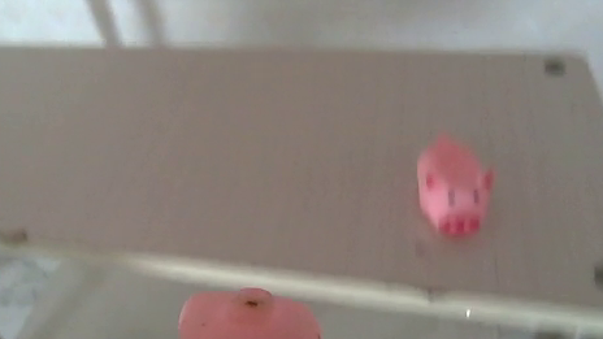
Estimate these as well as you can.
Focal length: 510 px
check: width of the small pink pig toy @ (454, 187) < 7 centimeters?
yes

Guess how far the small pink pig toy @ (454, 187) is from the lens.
0.231 meters

